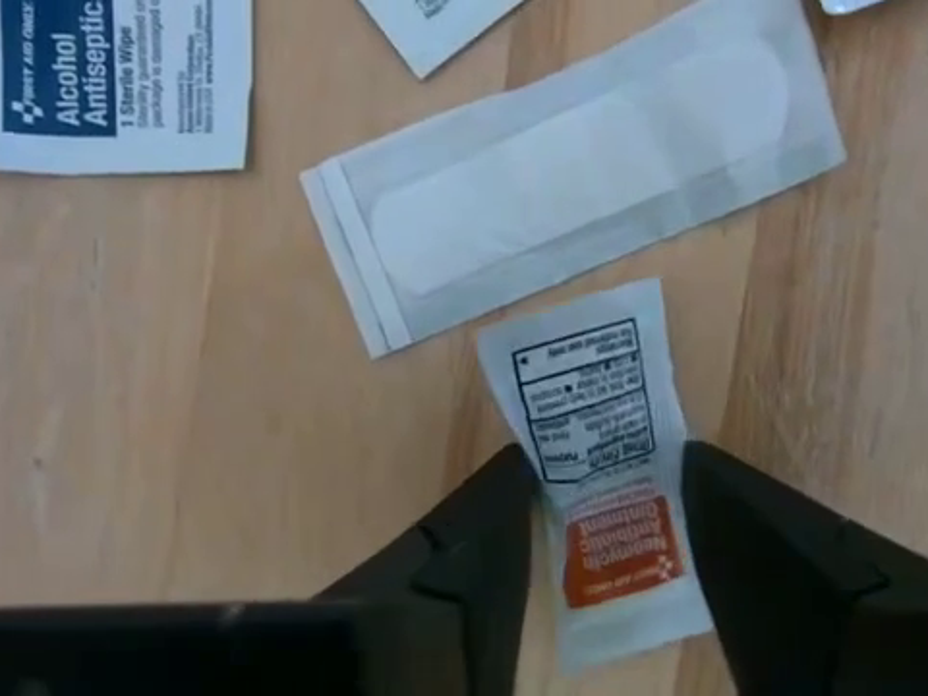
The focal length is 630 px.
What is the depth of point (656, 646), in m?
0.11
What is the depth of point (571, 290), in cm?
10.5
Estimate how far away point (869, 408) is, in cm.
10.5
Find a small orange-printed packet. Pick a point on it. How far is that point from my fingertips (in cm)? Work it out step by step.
Where the fingertips would meet: at (602, 463), depth: about 11.0 cm
Small orange-printed packet: at (602, 482), depth: about 10.6 cm
Forward = object depth - fingertip depth = 10.6 - 11.0 = -0.4 cm
Right of the fingertips: about 0.0 cm
Down from the fingertips: about 0.3 cm
Total distance = sqrt(forward^2 + right^2 + down^2) = sqrt((-0.4)^2 + 0.0^2 + 0.3^2) = 0.5 cm
